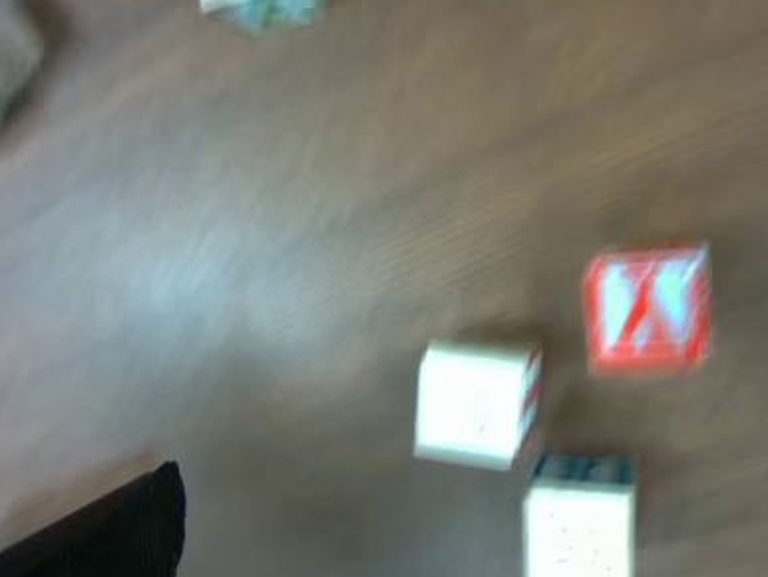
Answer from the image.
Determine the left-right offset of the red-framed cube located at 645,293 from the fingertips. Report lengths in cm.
right: 4.3

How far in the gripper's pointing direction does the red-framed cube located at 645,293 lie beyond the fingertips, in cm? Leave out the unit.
8.3

